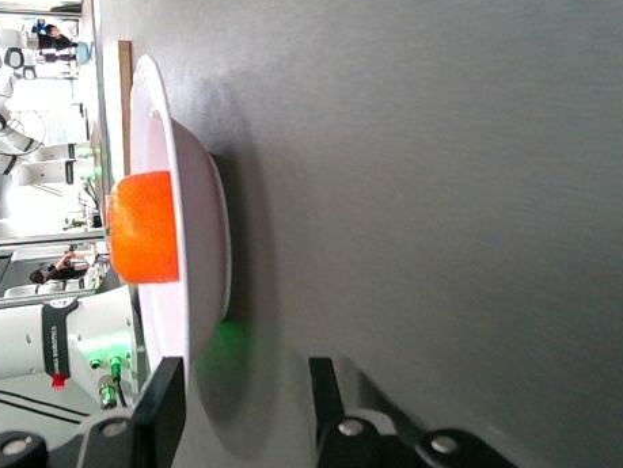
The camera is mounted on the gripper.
I want to know how far the orange located at <144, 228> is from the camera. No need to be exact. Reply in plain English. Answer: Along the camera's viewing axis, the orange located at <144, 228> is 272mm out.
Could you check which is nearer to the camera, point <315, 153> or point <593, 327>? Reply in plain English. Answer: Of point <315, 153> and point <593, 327>, the camera is closer to point <593, 327>.
Where along the depth axis is point <477, 432>, counting from the camera? No need to be exact. Reply in plain English. Answer: Measured from the camera, point <477, 432> is 113mm away.
